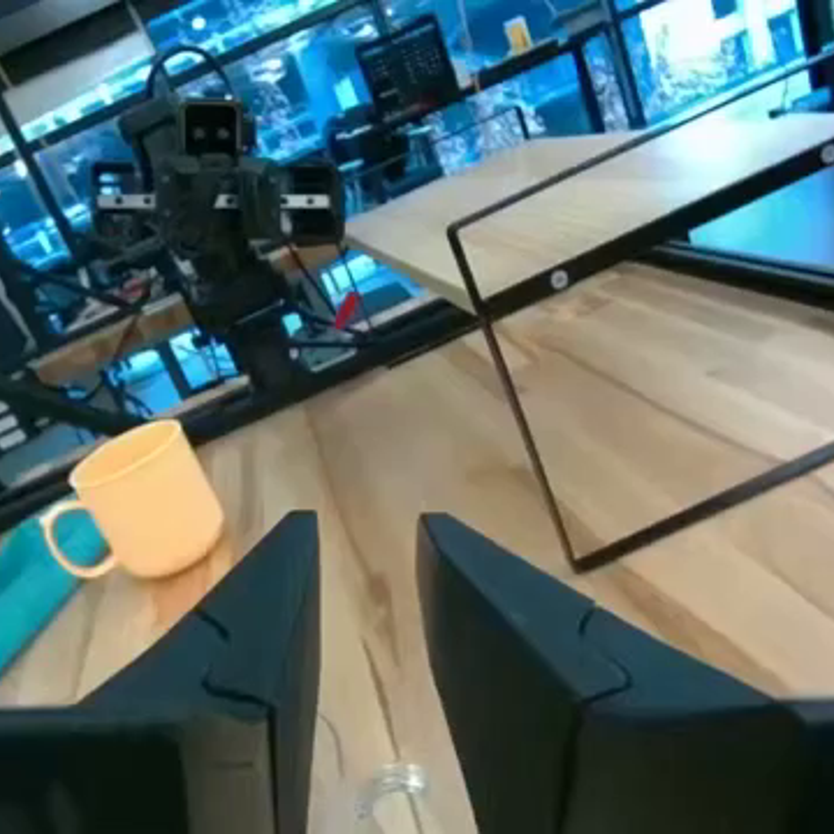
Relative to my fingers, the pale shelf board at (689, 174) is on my right.
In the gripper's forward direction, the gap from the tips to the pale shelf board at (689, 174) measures 11.0 in.
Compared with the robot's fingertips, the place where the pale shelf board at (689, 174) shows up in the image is higher.
